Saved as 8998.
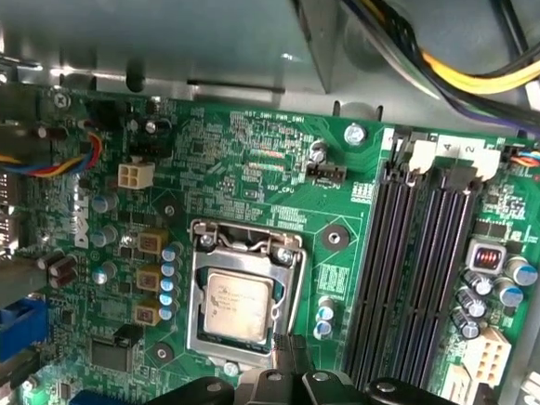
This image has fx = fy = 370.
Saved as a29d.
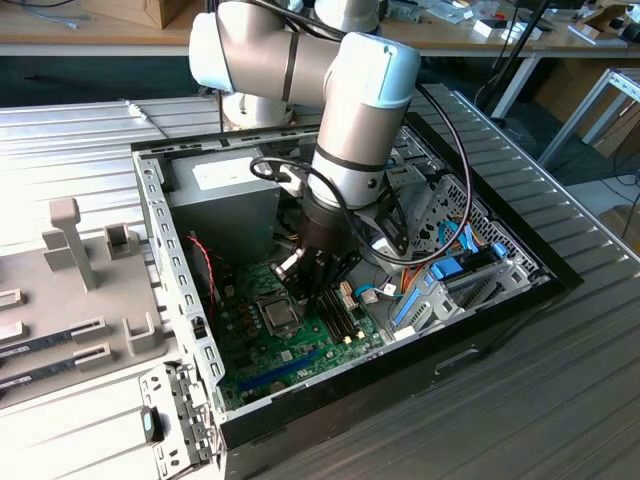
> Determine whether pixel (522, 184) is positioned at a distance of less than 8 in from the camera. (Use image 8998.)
Yes
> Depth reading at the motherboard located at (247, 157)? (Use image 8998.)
Approx. 6.2 in
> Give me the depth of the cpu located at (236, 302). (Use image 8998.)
Approx. 6.5 in
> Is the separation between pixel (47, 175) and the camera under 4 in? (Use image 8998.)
No
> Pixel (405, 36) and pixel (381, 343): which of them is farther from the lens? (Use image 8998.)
Pixel (381, 343)
